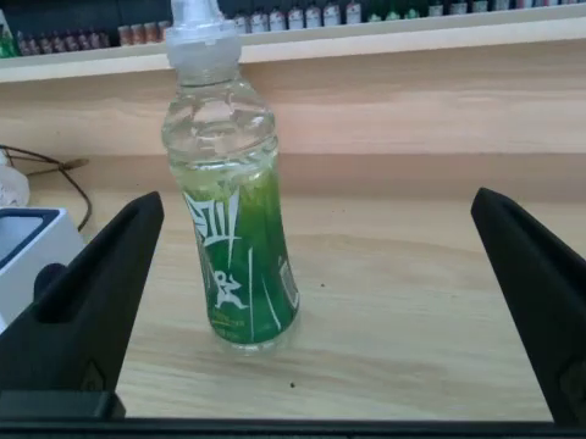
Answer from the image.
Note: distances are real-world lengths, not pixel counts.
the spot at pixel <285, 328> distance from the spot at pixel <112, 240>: 20cm
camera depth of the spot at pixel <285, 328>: 28cm
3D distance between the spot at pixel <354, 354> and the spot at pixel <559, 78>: 40cm
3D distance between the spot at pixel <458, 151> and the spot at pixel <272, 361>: 38cm
